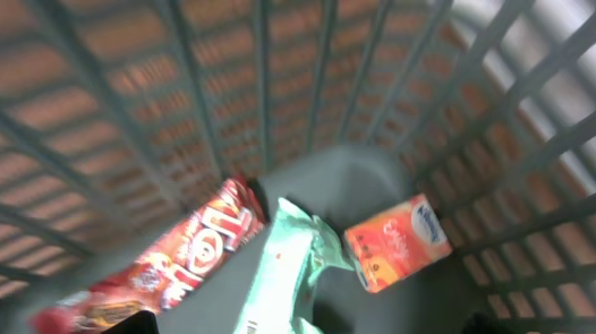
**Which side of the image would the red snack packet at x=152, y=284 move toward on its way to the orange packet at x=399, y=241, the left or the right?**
Right.

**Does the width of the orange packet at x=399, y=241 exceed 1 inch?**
Yep.

